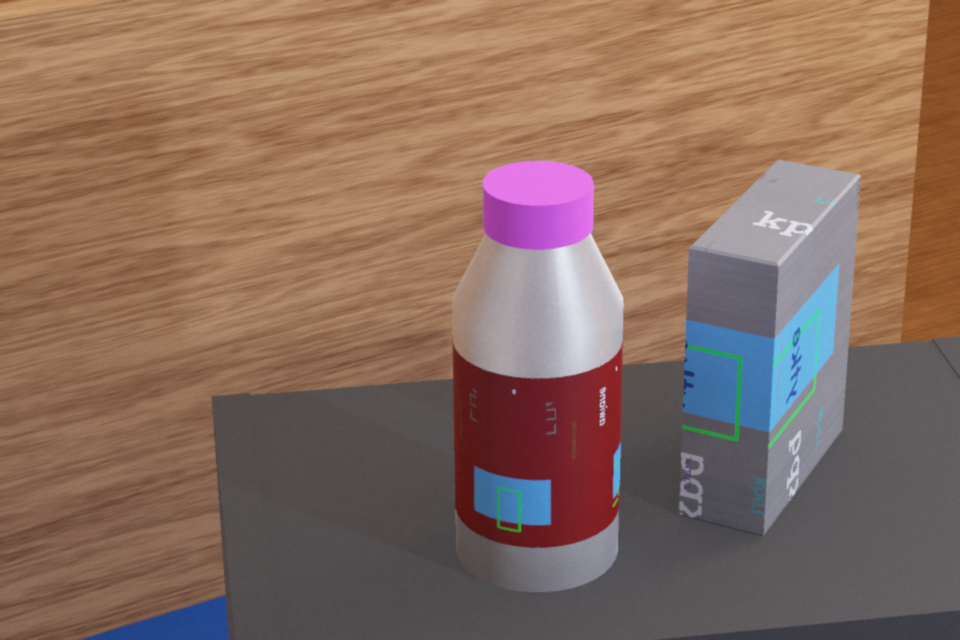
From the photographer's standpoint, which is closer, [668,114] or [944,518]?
[944,518]

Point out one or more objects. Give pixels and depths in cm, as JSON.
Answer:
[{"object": "box", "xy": [767, 344], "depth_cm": 64.7}]

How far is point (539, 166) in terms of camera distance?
2.064ft

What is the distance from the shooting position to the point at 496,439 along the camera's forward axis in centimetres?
63.2

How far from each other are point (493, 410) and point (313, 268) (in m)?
0.483

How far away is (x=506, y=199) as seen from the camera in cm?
60.9

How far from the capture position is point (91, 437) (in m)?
1.077

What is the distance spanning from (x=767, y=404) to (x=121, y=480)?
511mm

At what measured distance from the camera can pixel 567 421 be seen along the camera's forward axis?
2.057 ft

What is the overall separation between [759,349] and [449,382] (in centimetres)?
14.5

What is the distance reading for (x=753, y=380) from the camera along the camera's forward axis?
2.147ft

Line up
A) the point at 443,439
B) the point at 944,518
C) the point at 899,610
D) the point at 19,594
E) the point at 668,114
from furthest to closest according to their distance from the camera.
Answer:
the point at 668,114 > the point at 19,594 > the point at 443,439 > the point at 944,518 > the point at 899,610

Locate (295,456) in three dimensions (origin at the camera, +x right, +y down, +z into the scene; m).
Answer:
(-0.058, 0.043, 0.720)

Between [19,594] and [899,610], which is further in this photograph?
[19,594]

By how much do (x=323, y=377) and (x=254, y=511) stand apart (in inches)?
17.34

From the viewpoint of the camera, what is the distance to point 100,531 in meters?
1.101

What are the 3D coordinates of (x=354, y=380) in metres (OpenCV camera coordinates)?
(-0.063, 0.030, 1.140)

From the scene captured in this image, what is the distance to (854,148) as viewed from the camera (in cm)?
124.5
